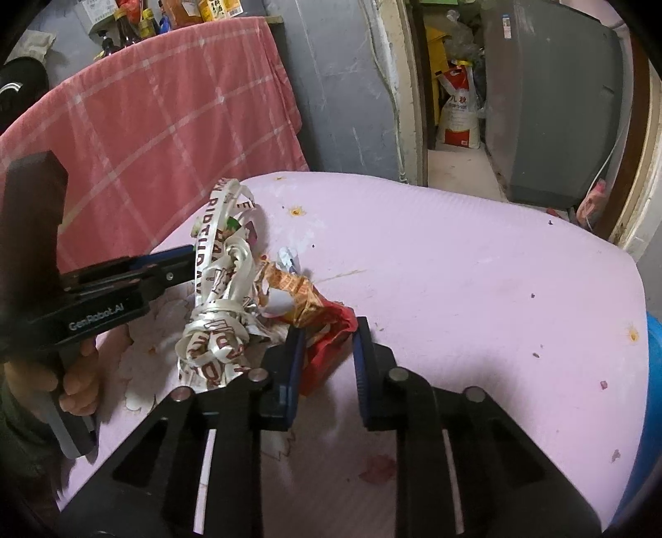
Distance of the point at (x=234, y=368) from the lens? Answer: About 10.2 centimetres.
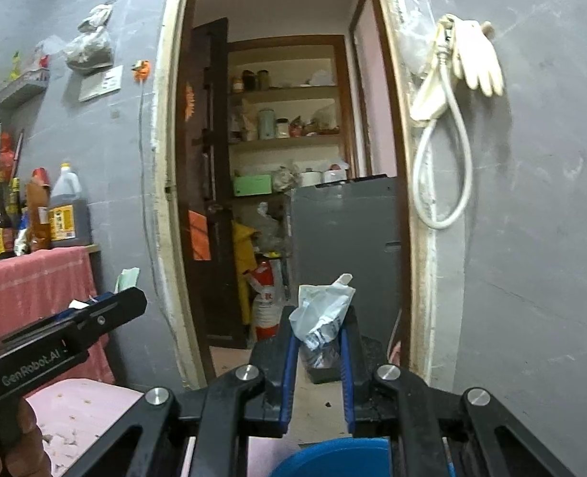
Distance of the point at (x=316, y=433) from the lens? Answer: About 87.3 centimetres.
